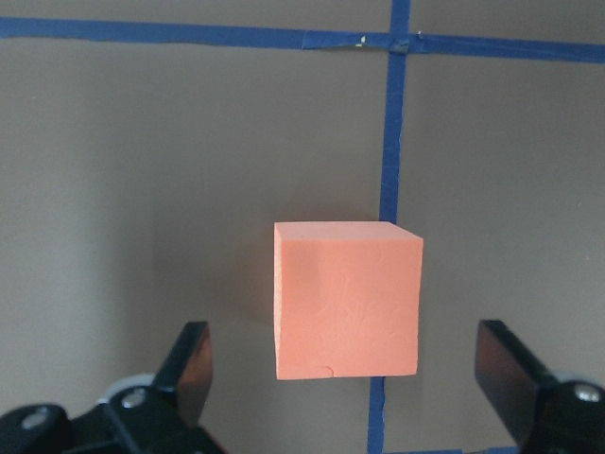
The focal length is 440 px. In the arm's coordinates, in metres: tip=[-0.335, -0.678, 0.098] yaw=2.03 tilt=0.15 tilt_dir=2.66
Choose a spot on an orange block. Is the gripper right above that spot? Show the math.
Orange block: pixel (347, 276)
Spot straight below the gripper: (332, 312)
Gap right in the picture: about 0.007 m
Gap up in the picture: about 0.014 m
Picture right, in the arm's axes = (cos(yaw), sin(yaw)) = (cos(2.03), sin(2.03)) = (-0.443, 0.896)
Picture up, in the arm's axes = (-sin(yaw), cos(yaw)) = (-0.896, -0.443)
Move = gap right * picture right + gap up * picture up = 0.007 * (-0.443, 0.896) + 0.014 * (-0.896, -0.443) = (-0.016, 0.000) m
Target = tip + move = (-0.335, -0.678) + (-0.016, 0.000) = (-0.351, -0.678) m
Length of the move = sqrt((-0.016)^2 + 0.000^2) = 0.016 m
Lined up (within 0.02 m)? 0.016 < 0.02, so yes
